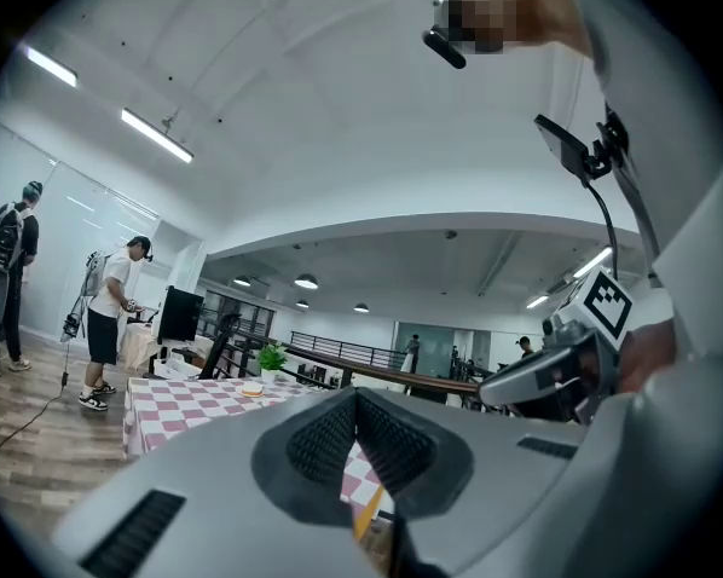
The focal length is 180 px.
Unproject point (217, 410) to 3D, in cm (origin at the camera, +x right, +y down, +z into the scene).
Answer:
(-56.7, 47.5, 51.1)

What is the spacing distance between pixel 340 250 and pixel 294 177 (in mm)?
2380

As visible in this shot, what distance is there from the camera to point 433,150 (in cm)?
153.4

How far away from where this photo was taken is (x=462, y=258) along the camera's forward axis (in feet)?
13.58

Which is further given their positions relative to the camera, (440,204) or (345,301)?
(345,301)

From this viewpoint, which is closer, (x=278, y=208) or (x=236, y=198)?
(x=278, y=208)

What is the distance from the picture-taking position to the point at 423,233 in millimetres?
3628

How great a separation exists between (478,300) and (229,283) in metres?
8.36

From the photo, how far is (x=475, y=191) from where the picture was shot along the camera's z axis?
1233 mm

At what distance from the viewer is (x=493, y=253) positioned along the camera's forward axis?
3.70 m

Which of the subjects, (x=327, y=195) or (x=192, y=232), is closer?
(x=327, y=195)

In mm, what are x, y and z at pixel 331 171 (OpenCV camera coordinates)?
(-351, -1461, 2034)

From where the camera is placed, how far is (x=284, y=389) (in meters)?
0.98

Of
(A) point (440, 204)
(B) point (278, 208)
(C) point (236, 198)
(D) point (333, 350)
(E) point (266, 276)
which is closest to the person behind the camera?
(A) point (440, 204)

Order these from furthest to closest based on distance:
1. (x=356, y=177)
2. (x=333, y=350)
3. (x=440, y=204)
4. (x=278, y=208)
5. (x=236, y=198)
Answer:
(x=333, y=350) > (x=236, y=198) > (x=278, y=208) > (x=356, y=177) > (x=440, y=204)

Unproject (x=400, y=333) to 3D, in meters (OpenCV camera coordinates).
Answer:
(1.543, 1.718, 6.936)

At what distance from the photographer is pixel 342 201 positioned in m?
1.75

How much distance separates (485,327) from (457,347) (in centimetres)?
123.7

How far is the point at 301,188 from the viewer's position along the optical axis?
2166 millimetres

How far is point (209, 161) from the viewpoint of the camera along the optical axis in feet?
7.53

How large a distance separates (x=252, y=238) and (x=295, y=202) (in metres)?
0.81

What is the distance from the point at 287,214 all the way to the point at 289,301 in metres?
5.05

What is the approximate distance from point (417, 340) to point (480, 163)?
6200 millimetres
